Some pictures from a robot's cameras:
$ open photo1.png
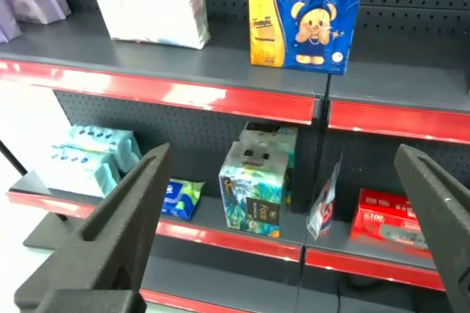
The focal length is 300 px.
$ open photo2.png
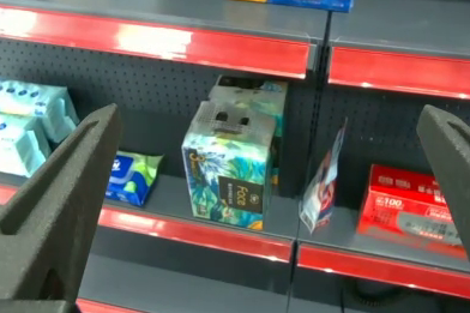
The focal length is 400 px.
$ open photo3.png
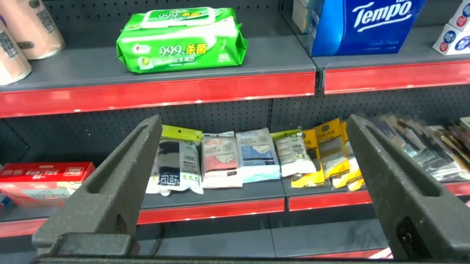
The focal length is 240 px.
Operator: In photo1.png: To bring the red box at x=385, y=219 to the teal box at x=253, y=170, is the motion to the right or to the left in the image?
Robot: Left.
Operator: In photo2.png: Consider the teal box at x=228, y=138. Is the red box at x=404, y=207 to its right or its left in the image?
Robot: Right.
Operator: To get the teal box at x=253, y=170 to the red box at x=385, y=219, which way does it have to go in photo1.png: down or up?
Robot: Down.
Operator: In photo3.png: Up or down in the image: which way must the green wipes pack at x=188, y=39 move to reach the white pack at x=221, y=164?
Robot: Down.
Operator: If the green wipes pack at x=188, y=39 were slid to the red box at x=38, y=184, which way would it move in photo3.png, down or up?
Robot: Down.
